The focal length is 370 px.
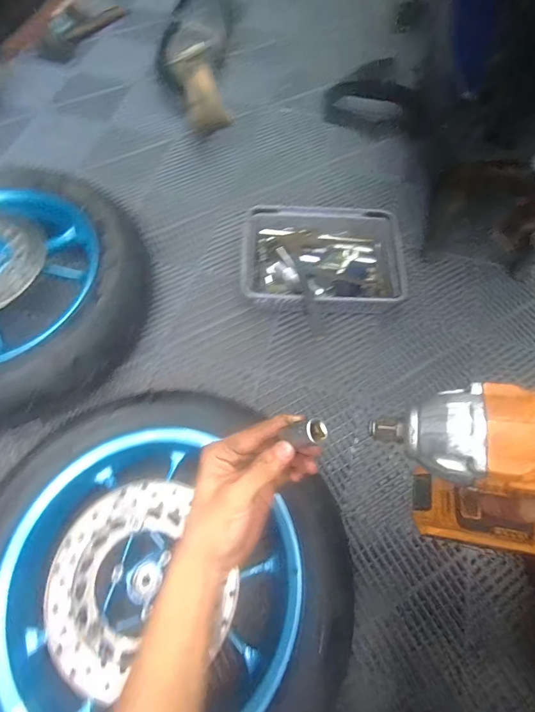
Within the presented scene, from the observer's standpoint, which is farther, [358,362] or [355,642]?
[358,362]

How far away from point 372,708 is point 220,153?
112.0 cm

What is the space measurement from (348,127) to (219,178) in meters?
0.381

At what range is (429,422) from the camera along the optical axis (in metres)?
0.218

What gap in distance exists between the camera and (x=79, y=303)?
0.604 meters

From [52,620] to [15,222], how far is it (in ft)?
2.081

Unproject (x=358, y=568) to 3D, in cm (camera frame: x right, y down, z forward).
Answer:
(14.0, 32.6, 56.6)

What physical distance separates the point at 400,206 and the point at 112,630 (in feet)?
3.256

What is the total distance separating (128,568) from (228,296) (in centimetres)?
51.0

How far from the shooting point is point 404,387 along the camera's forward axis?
697 mm

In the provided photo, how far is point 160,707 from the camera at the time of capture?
25.2 cm

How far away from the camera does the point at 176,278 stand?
31.07 inches

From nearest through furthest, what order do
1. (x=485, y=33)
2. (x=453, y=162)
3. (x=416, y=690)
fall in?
(x=416, y=690) → (x=485, y=33) → (x=453, y=162)

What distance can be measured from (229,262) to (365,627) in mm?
691

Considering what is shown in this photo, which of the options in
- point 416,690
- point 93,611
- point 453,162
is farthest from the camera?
point 453,162

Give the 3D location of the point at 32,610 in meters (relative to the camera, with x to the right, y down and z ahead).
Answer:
(-0.297, 0.323, 0.467)

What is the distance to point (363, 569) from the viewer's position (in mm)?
566

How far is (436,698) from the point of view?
50.2 centimetres

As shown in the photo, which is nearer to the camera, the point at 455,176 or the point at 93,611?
the point at 93,611

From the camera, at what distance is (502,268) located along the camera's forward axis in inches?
31.22

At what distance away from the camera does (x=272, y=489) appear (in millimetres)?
340

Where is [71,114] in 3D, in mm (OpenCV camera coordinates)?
(-540, -667, 1017)

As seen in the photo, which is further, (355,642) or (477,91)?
(477,91)
